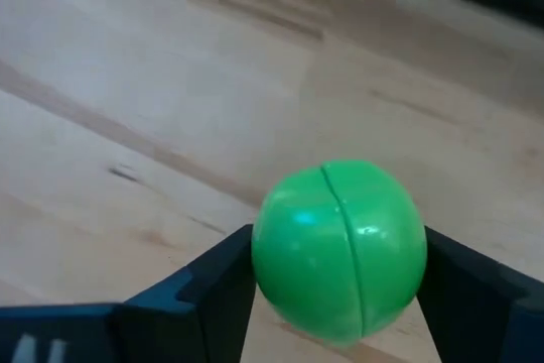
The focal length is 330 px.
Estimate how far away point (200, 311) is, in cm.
6.1
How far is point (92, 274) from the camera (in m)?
0.146
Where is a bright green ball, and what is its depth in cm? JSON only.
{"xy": [340, 247], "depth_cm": 7.6}
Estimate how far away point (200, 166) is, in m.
0.130
